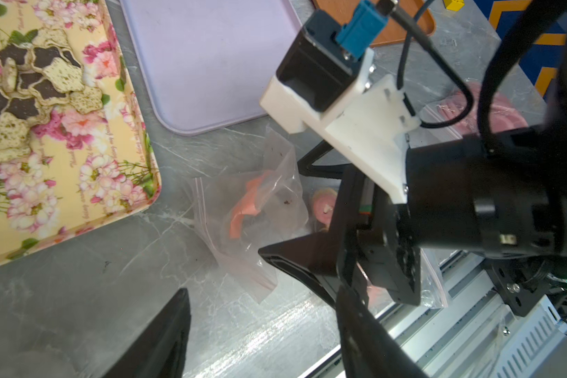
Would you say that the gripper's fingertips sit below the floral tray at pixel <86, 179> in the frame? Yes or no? yes
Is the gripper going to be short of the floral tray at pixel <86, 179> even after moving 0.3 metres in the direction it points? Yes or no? no
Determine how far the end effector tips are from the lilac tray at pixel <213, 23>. 0.320 metres
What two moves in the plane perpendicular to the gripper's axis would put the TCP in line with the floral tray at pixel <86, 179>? 0.169 metres to the left and 0.021 metres down
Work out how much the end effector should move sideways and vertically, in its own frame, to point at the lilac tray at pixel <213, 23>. 0.068 metres to the left and 0.109 metres up
